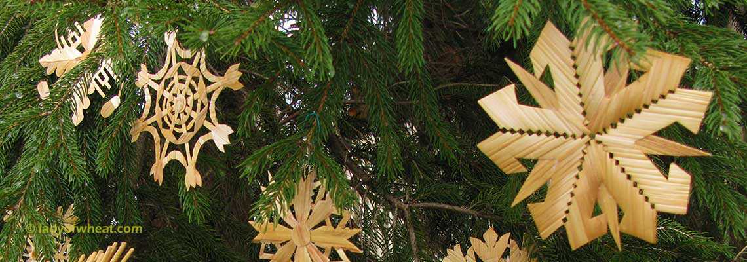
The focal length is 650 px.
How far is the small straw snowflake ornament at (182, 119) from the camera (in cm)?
69.2
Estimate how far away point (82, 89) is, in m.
0.786
